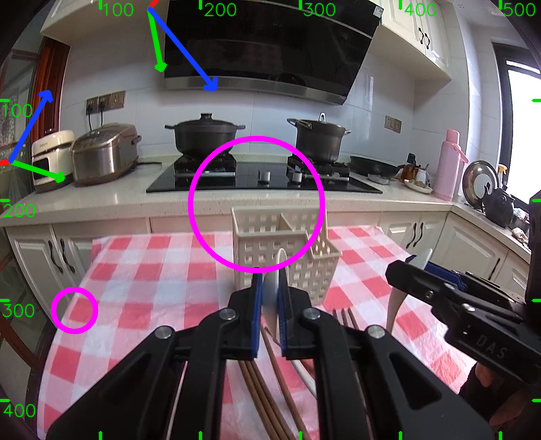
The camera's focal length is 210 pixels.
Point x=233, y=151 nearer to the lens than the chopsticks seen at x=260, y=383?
No.
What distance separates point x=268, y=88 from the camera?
Approx. 83.2 centimetres.
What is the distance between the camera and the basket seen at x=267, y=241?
Approx. 24.1 centimetres.
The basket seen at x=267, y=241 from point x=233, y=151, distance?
Approx. 88.5 centimetres.
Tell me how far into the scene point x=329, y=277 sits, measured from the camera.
Approx. 29.8 centimetres.
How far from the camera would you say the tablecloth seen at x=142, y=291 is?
Approx. 30.8 centimetres.
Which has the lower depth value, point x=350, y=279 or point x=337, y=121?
Point x=350, y=279.
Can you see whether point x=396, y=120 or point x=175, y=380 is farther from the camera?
Point x=396, y=120.
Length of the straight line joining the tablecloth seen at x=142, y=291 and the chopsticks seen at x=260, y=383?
Approx. 25.3 centimetres.
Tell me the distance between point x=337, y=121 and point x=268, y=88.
Approx. 47.3 centimetres.
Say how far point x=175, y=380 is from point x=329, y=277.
Approx. 27.4 centimetres.
